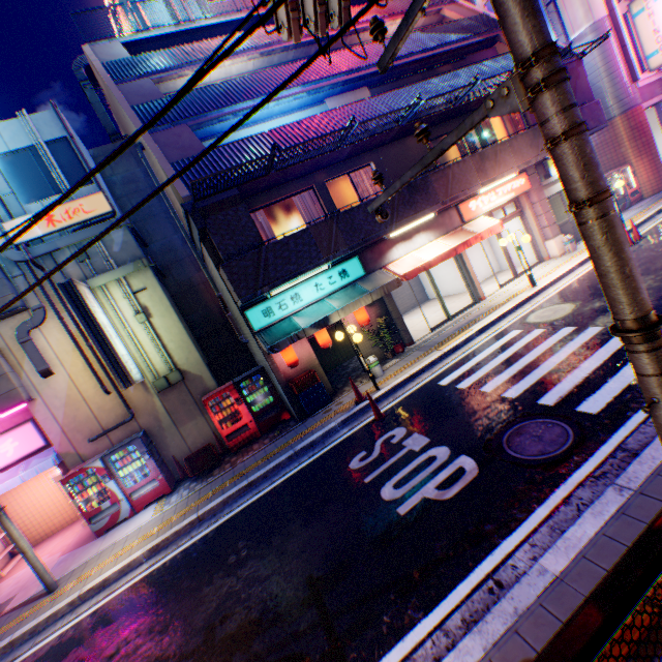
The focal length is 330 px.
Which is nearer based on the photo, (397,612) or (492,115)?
(492,115)

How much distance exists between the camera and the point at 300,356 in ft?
38.5

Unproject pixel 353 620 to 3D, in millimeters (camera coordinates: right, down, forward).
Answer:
(273, 3555, 4070)

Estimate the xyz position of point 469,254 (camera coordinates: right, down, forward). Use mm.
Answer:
(7281, -4009, 17453)

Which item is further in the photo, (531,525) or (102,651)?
(102,651)

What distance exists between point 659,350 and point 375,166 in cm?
1202

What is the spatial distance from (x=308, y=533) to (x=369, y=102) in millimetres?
13423

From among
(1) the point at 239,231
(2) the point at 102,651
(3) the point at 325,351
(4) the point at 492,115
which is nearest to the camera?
(4) the point at 492,115

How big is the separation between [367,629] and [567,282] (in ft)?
40.6

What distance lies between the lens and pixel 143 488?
33.6ft

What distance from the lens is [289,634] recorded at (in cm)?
430

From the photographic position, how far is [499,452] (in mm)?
5559

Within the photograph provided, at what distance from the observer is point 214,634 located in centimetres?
486

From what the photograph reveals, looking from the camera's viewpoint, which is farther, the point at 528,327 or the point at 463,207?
the point at 463,207

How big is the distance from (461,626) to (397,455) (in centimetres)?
346

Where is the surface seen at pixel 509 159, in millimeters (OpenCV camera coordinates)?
(6890, -6610, 12781)

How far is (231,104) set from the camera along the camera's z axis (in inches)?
457

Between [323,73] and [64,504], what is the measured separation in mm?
19145

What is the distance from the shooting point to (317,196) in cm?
1175

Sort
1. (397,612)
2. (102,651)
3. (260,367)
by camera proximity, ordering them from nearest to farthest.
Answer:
(397,612) → (102,651) → (260,367)

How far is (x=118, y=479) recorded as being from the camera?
32.8 feet

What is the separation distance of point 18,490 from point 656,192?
104ft

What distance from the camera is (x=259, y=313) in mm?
10539
